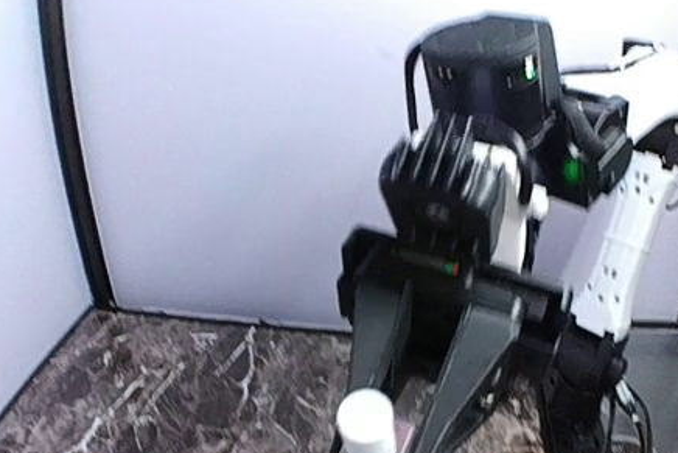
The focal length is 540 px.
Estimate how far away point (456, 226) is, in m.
0.165
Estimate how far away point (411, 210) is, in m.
0.168
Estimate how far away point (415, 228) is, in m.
0.178
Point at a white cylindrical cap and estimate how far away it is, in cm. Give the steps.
Position in the image: (364, 419)
Edge pixels: (340, 432), (394, 429)
Span in the image = sqrt((394 - 340)^2 + (432 - 429)^2) = 54 px
Physical span ≈ 1.6 cm
Depth = focal length * physical span / span in the image = 540 * 1.6 / 54 = 16.0 cm
